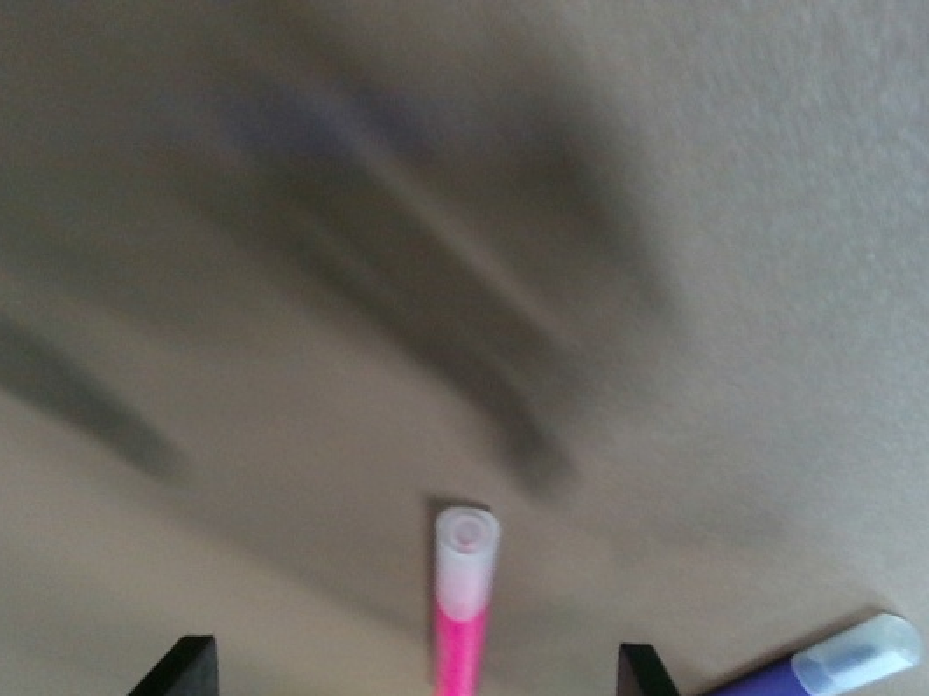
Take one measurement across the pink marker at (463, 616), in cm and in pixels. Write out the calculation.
True span ~ 1.4 cm
Opposite edges: (436, 616), (487, 617)
Span in pixels = sqrt((487 - 436)**2 + (617 - 616)**2) = 51 px
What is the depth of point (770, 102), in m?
0.090
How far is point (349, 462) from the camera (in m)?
0.157
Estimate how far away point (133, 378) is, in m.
0.140
